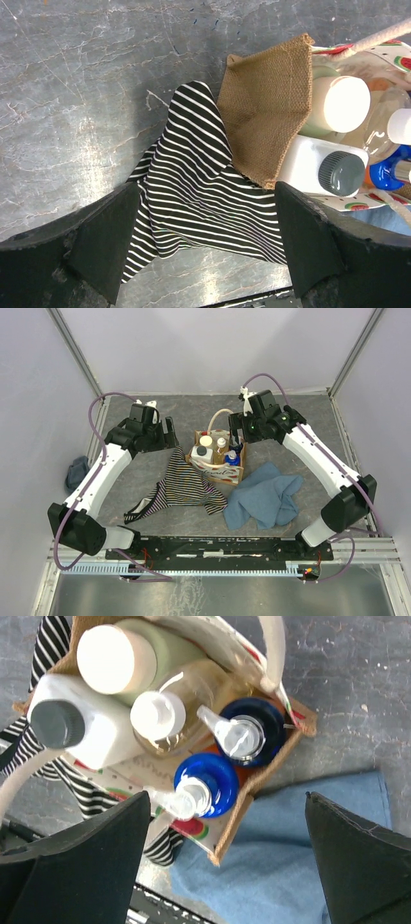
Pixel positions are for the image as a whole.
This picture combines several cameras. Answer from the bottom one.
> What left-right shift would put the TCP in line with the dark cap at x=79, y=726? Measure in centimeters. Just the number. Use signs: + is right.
-10.5
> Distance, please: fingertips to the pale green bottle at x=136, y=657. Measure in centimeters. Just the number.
12.5
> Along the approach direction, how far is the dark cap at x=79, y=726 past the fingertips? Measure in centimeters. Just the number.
6.9
